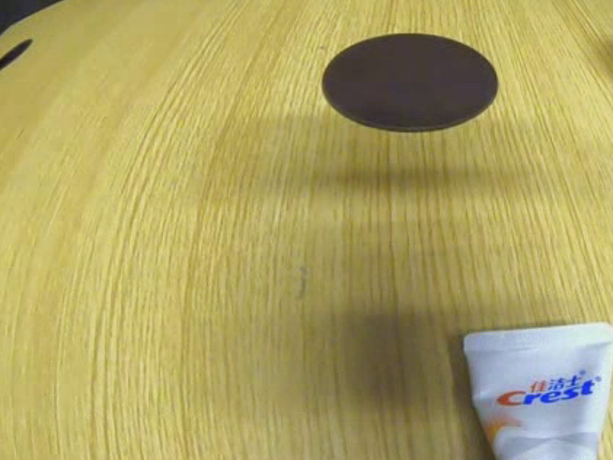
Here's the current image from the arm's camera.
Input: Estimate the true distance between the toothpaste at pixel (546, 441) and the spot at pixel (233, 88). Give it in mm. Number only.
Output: 256
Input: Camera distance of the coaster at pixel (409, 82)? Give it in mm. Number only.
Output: 250
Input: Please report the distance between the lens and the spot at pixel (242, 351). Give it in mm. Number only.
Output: 179
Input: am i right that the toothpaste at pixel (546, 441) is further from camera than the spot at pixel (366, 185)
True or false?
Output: False
